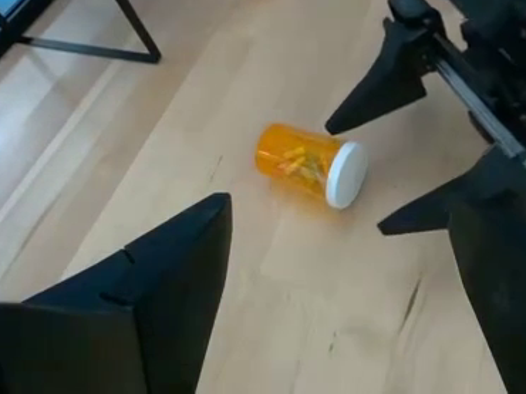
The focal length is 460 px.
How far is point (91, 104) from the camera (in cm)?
43.1
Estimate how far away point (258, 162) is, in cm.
32.4
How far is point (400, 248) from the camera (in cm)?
29.2
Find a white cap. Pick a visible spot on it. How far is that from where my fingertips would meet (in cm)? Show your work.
Where the fingertips would meet: at (341, 222), depth ≈ 11.0 cm
White cap: at (349, 164), depth ≈ 29.4 cm
Ahead = object depth − fingertip depth = 29.4 − 11.0 = 18.4 cm
Right of the fingertips ≈ 2.2 cm
Down from the fingertips ≈ -0.5 cm
Total distance = √(ahead² + right² + down²) = √(18.4² + 2.2² + (-0.5)²) = 18.5 cm
